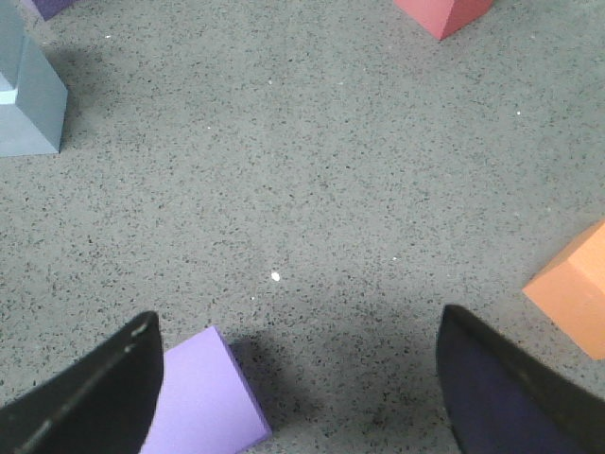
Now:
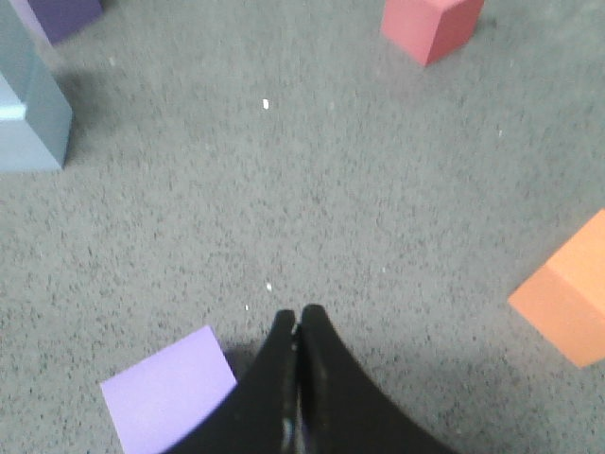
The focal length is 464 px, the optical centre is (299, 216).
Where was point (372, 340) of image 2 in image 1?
[382, 331]
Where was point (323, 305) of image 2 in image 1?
[331, 295]
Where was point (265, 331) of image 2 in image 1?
[271, 323]
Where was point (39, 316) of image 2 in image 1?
[39, 307]
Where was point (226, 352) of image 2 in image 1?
[232, 344]
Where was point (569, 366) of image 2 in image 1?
[584, 358]
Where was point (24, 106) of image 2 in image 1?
[15, 90]
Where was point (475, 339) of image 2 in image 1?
hidden
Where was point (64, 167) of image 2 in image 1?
[60, 151]
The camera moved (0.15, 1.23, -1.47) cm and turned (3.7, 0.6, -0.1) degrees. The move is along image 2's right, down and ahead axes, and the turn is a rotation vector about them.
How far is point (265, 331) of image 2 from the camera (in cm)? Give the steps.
Match in image 1: (271, 323)
Lens distortion: small
With the camera's turn undone = (271, 323) rotated by (-3.7, -0.6, 0.1) degrees = (265, 355)
Parallax in y = 355 - 331 = 24 px
Pixels from centre = 355 - 216 = 139 px
Depth = (focal length × move down - pixels from centre × move ahead) / parallax = (464 × 1.23 - 139 × (-1.47)) / 24 = (570.72 - (-204.33)) / 24 = 775.05 / 24 = 32.3 cm
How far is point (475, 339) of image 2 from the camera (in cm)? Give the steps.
Match in image 1: hidden, so can't triangulate
Depth by eye ≈ 31.5 cm
